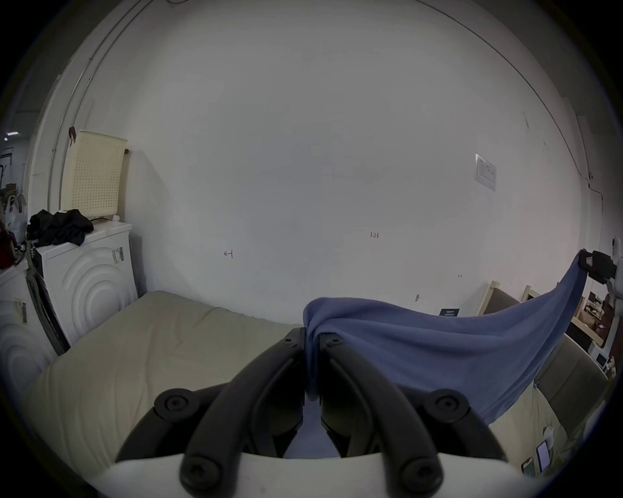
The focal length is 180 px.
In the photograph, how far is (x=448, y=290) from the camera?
34.13 inches

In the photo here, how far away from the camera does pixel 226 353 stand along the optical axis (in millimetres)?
551

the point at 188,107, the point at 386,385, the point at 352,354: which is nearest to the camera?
the point at 386,385

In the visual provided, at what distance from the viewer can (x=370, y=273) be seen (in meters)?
0.83

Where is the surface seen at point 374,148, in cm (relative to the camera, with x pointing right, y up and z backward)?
(27.6, 44.4, -70.1)

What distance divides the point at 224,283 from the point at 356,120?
0.99 meters

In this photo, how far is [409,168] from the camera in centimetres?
71.8

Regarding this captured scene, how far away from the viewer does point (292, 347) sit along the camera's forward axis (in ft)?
0.27

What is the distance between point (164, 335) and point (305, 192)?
2.721ft

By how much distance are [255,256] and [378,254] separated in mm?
562

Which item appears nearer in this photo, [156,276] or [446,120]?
[446,120]

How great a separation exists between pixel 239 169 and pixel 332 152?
40.7cm

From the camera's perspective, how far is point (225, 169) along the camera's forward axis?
0.72 metres

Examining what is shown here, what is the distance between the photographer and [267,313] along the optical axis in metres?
0.88

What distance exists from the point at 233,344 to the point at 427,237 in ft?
3.24

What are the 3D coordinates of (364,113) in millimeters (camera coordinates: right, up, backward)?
(239, 611, -661)

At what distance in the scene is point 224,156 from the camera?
2.326 ft

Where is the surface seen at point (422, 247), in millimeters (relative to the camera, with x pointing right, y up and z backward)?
(548, 12, -806)

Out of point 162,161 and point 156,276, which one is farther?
point 156,276

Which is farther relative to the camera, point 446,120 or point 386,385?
point 446,120

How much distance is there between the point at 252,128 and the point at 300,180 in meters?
0.33

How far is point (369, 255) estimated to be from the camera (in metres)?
0.81

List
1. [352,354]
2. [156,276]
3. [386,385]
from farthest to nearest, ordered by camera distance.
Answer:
1. [156,276]
2. [352,354]
3. [386,385]
